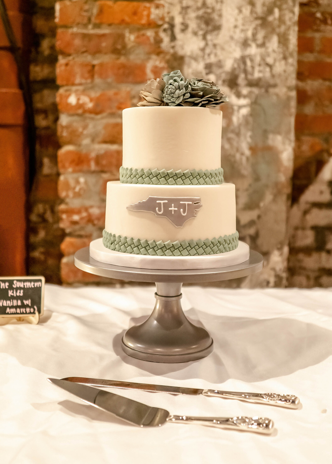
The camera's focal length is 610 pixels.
The longest measurement of the two-tiered wedding cake at [173, 178] is around 31.1cm.
The span of the two-tiered wedding cake at [173, 178] from edge to edge is 19.7cm.
Comparing the real dimensions of the white cake board at [168, 261] and the sugar flower topper at [181, 92], the bigger is the white cake board.
The longest visible dimension of the north carolina state cutout at [170, 208] is 11.0cm.
